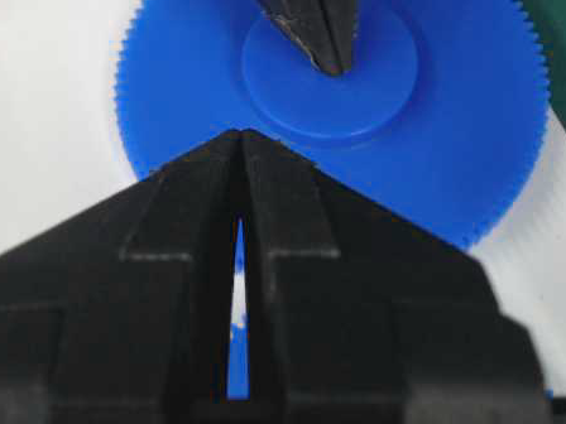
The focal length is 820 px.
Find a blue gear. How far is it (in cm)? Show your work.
Location: (431, 128)
Edges: (135, 18), (546, 109)
Apparent size = √((546 - 135)² + (109 - 18)²) = 421 px
Actual size ≈ 14.9 cm
Distance = focal length × actual size / apparent size = 820 × 14.9 / 421 = 29.0 cm
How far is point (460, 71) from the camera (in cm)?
28.5
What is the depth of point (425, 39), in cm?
29.2
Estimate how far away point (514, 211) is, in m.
0.283
